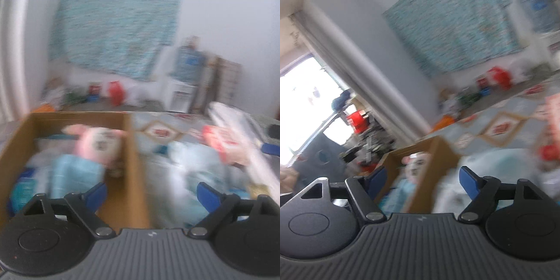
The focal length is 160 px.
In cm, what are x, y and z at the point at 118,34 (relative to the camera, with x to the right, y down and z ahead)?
(-25.4, -112.7, 145.2)

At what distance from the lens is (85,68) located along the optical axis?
5.396 feet

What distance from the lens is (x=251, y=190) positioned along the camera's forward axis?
0.36m

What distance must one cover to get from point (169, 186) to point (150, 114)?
441mm

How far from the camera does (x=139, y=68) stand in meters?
1.71

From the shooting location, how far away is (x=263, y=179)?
38.6 cm

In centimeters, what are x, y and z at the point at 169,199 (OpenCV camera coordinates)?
(5.3, 10.7, 27.3)

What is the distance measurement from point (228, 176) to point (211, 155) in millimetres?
101

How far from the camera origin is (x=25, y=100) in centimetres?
119.2

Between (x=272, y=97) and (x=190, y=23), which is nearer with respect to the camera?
(x=190, y=23)

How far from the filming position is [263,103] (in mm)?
1914

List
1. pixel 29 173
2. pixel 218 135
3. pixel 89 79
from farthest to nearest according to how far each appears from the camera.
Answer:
pixel 89 79 → pixel 218 135 → pixel 29 173

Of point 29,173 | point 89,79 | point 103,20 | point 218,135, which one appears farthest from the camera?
point 89,79

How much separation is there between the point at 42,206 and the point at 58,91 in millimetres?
1806

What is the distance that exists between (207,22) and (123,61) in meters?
1.06

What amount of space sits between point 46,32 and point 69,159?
1.73m

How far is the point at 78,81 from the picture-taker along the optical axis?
1.72 meters

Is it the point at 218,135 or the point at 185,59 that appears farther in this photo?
the point at 185,59

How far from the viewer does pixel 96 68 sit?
5.428 feet

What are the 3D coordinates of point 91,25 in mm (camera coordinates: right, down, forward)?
(-538, -1222, 1342)

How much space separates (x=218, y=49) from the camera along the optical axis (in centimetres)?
149.4

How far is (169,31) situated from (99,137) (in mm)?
1680
